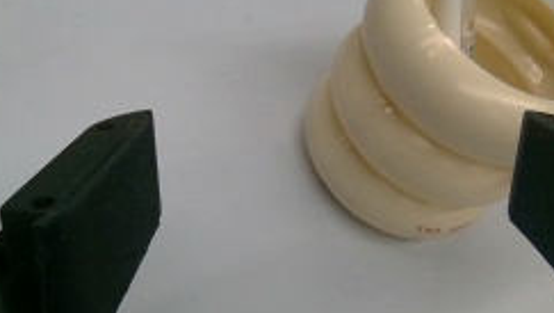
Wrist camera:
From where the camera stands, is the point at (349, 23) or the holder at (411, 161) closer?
the holder at (411, 161)
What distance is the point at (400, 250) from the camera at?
roughly 232 mm
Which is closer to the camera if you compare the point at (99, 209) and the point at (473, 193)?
the point at (99, 209)
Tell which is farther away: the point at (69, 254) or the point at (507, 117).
the point at (507, 117)
